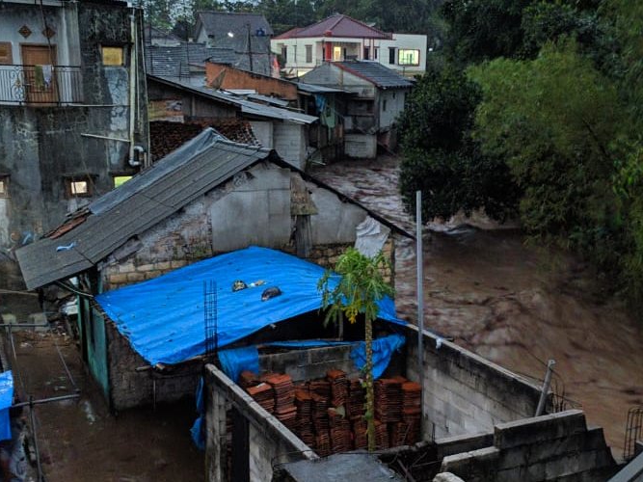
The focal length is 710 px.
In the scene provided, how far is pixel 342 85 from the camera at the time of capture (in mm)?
44597

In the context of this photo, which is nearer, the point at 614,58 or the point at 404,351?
the point at 404,351

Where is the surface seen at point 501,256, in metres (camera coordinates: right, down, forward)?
(6.63, 0.58, 26.28)

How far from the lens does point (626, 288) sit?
1813cm

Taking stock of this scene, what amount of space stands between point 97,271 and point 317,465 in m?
6.91

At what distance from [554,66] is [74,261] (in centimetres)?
1225

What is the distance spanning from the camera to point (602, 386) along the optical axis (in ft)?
55.2

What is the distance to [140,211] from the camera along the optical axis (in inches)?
566

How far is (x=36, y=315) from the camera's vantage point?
63.8 ft

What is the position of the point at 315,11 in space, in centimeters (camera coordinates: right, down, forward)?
(-61, -2431, 7556)

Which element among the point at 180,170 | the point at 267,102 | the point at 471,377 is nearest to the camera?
the point at 471,377

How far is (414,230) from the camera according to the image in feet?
97.1

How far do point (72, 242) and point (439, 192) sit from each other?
13.8 m

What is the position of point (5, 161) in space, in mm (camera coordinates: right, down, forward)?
(-9023, -2269, 20372)

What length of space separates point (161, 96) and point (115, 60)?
3.02m

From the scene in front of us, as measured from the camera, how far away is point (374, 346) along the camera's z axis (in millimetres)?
11931

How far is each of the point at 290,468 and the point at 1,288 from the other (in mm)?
15940

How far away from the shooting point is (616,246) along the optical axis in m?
18.4

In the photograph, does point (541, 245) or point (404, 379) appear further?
point (541, 245)

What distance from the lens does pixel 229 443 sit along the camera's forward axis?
10.5 m

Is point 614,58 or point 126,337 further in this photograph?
point 614,58

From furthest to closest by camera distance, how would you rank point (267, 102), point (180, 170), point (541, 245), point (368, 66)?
point (368, 66) → point (267, 102) → point (541, 245) → point (180, 170)

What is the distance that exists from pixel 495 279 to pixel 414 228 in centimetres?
625
